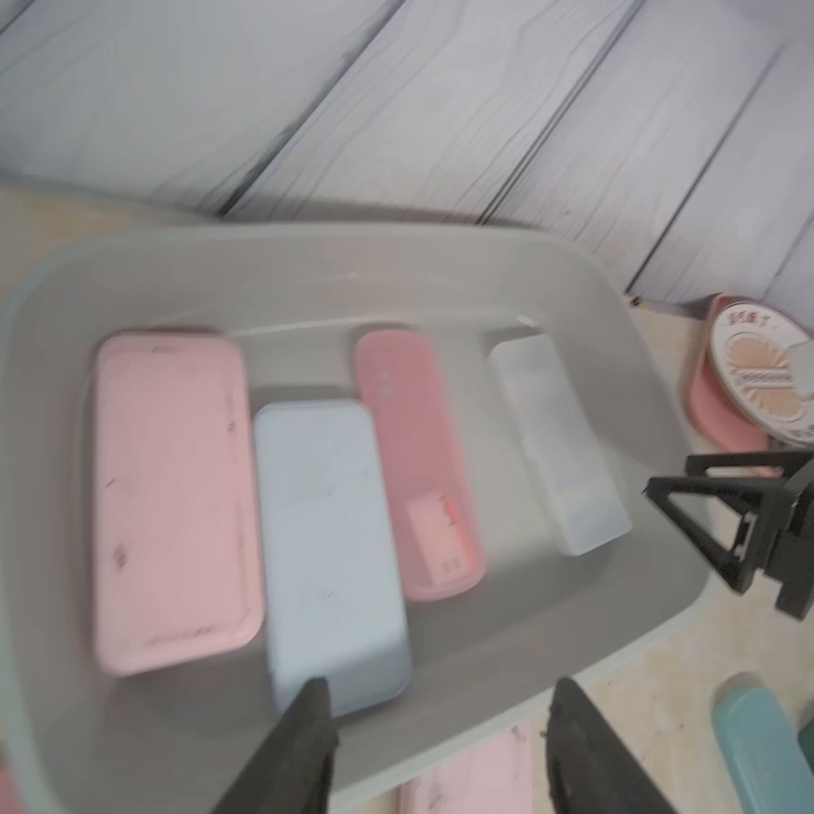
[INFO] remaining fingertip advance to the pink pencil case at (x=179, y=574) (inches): 5.7
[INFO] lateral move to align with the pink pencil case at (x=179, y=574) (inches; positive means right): -5.8
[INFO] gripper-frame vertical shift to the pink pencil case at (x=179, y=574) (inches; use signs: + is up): -4.4
